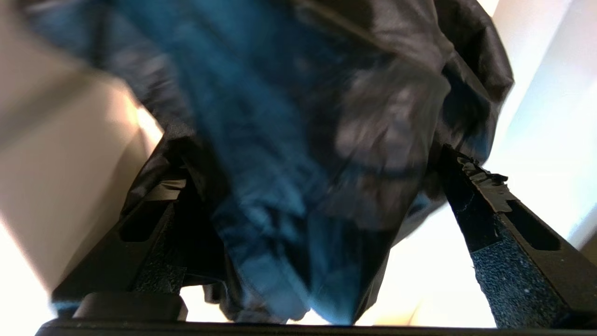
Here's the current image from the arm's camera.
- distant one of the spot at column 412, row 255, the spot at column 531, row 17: the spot at column 412, row 255
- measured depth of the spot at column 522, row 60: 15 cm
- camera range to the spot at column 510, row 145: 18 cm
